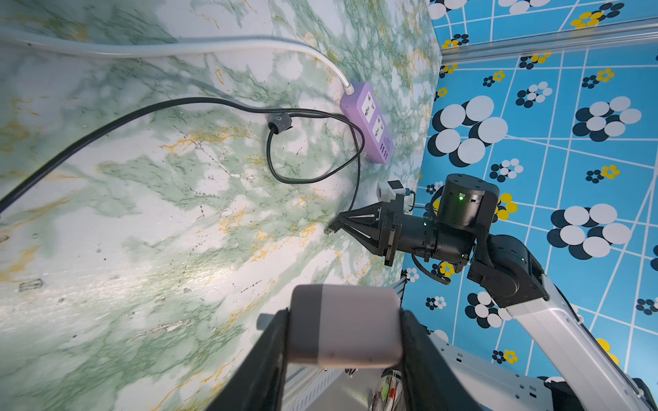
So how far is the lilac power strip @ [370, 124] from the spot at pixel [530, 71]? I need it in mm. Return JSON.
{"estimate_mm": 642}

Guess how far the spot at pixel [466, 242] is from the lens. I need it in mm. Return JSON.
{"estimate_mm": 324}

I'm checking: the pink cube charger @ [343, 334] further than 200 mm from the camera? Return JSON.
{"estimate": false}

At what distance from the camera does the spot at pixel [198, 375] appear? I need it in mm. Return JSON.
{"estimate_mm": 237}

